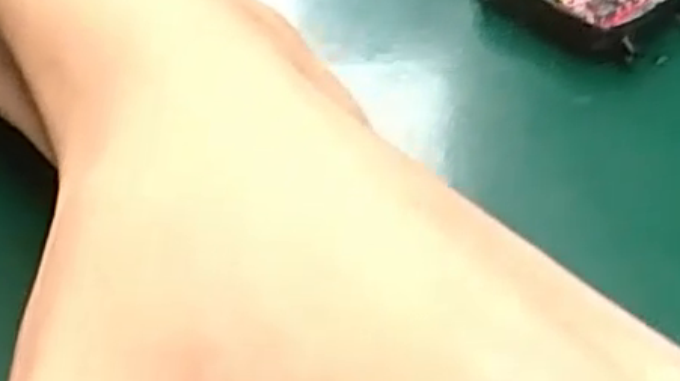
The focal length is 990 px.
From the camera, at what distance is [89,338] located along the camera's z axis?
0.119 meters

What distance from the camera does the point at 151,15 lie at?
0.517 ft

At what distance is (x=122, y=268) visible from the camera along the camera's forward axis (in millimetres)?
127

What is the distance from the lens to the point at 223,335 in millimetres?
113

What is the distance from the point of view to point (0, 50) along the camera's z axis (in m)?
0.170
